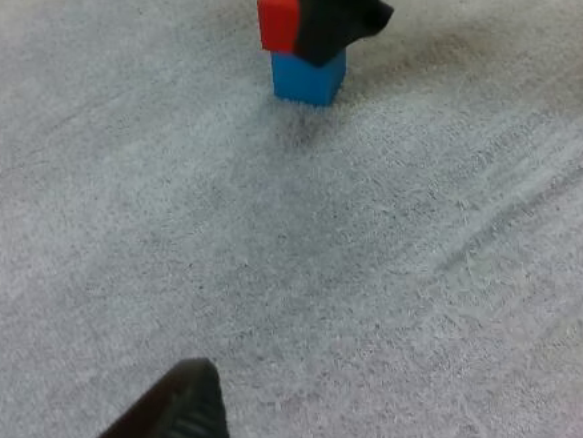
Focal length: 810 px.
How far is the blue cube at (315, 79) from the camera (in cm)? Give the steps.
Actual span: about 4.6 cm
Edges: (273, 81), (342, 78)
Apparent span = sqrt((342 - 273)^2 + (81 - 78)^2) = 69 px
Depth = focal length * actual span / apparent span = 810 * 4.6 / 69 = 54.0 cm
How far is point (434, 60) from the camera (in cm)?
58.3
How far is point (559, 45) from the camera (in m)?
0.599
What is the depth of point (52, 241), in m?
0.461
